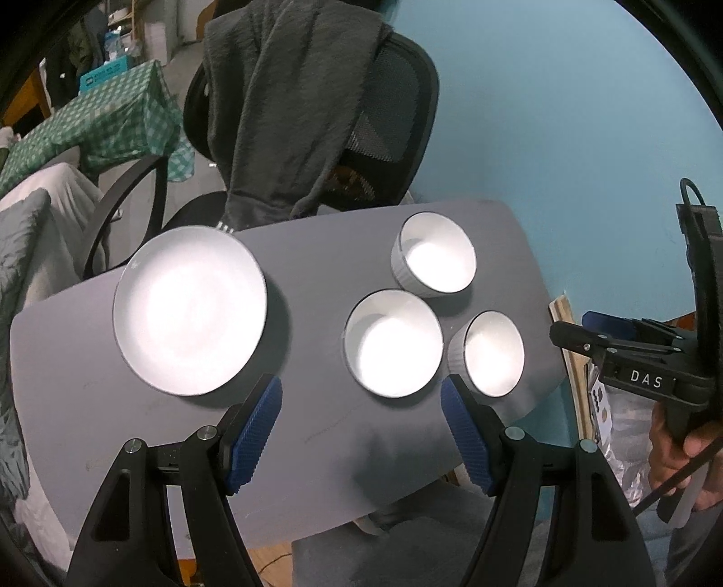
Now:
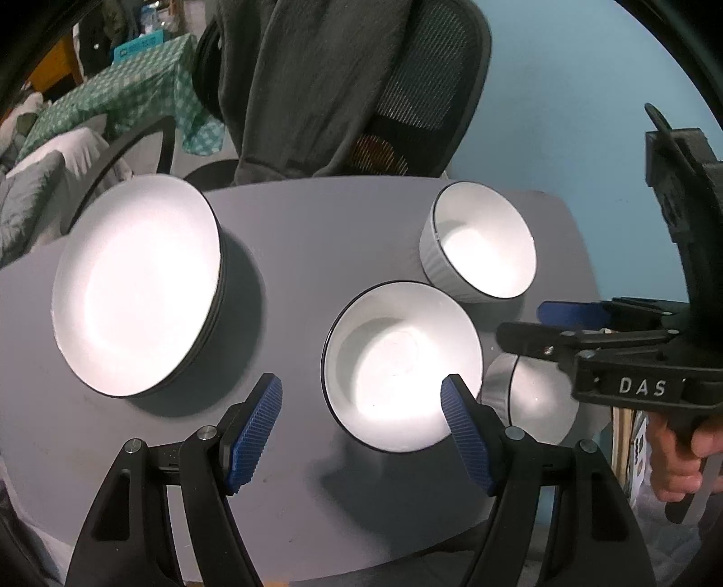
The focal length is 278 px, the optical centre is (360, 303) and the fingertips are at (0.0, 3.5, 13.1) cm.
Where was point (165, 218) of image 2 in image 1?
[208, 260]
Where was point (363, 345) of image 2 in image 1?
[362, 335]
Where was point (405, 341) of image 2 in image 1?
[389, 329]
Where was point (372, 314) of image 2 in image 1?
[366, 314]
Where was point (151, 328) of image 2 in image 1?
[210, 342]
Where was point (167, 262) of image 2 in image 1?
[213, 291]
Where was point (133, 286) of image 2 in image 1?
[187, 312]
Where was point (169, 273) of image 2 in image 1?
[217, 299]
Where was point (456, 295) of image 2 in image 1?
[419, 294]
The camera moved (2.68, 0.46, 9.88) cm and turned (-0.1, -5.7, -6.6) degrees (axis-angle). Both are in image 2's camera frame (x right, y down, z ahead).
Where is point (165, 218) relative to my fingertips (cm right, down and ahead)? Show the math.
Same point in image 1: (208, 260)
Lens distortion: too large to triangulate
Depth by eye ~ 17.9 cm
Right of the camera ~ -16.0 cm
Down from the camera ~ -7.0 cm
From the fingertips = (right, down, depth) - fingertips = (-16.0, -7.0, 17.9) - (0.0, 3.5, 13.1) = (-16.0, -10.5, 4.8) cm
Between the fingers? no
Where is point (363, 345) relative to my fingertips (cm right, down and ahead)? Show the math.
Same point in image 1: (362, 335)
Lens distortion: small
With the camera's turn undone = (362, 335) rotated by (0.1, 5.7, 6.6) degrees = (386, 336)
Shift in x = 386 - 363 = 23 px
Pixels from centre = 386 - 360 = 26 px
Depth = (focal length * move right - pixels from centre * move ahead) / shift = (278 * 2.68 - 26 * 9.88) / 23 = (745.04 - 256.88) / 23 = 488.16 / 23 = 21.2 cm
Right of the camera = (x - centre x) * depth / focal length = (363 - 360) * 21.2 / 278 = 0.2 cm
Down from the camera = (y - centre y) * depth / focal length = (345 - 303) * 21.2 / 278 = 3.2 cm
From the fingertips = (right, down, depth) - fingertips = (0.2, 3.2, 21.2) - (0.0, 3.5, 13.1) = (0.2, -0.3, 8.1) cm
Between the fingers? no
